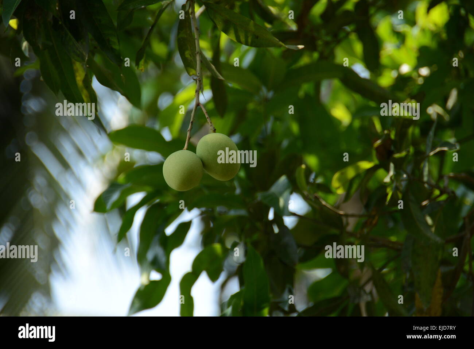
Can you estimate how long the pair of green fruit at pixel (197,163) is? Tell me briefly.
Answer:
Roughly 11 cm at its longest.
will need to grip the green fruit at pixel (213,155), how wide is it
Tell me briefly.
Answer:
7 cm or so.
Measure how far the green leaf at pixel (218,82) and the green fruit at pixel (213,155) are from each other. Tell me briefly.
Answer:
roughly 41 cm
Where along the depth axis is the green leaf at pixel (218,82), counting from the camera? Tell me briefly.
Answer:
Close to 145 cm.
